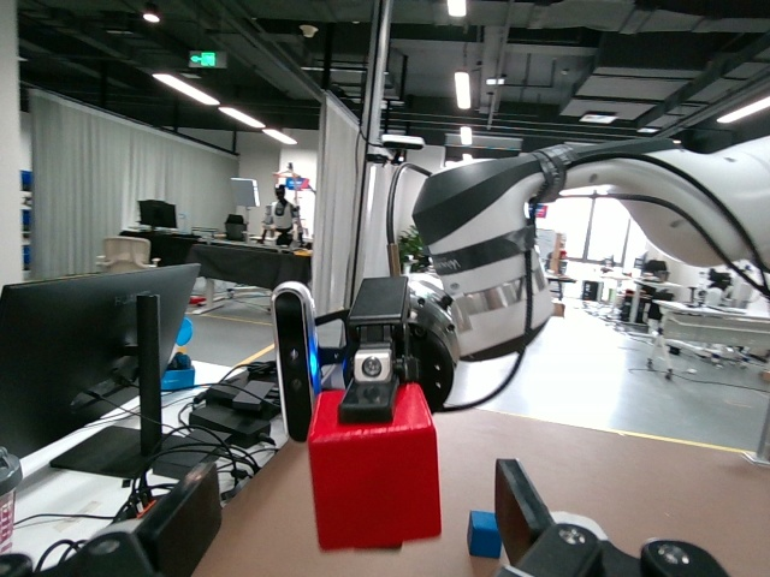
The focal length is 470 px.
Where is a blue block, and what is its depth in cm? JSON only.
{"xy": [485, 543], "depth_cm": 75.9}
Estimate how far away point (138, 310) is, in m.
0.917
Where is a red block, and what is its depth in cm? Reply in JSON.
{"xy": [375, 471], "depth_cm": 23.0}
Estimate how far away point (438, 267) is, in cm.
42.9
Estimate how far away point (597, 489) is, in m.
1.011
